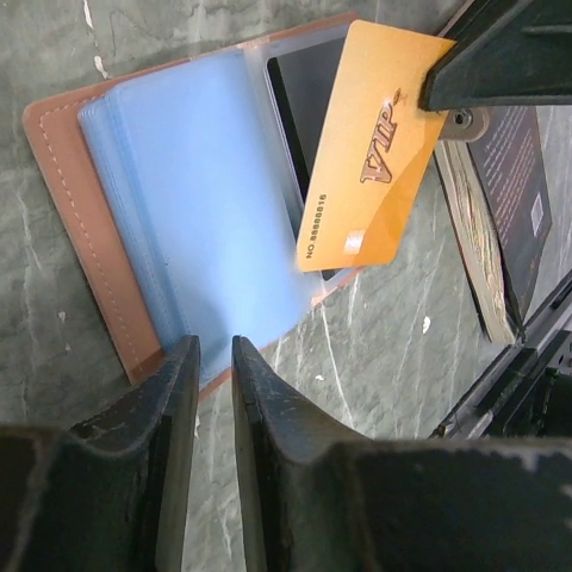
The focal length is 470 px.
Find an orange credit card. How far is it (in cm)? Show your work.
Position in the image: (377, 140)
Edges: (348, 265), (407, 31)
Apparent size = √((407 - 348)² + (265 - 31)²) = 241 px
Actual size ≈ 8.4 cm
Distance = focal length · actual size / apparent size = 470 · 8.4 / 241 = 16.4 cm
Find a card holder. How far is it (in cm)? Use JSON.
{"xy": [188, 172], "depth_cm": 13.9}
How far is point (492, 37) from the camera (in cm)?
15.0
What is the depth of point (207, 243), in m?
0.15
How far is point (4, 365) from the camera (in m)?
0.12
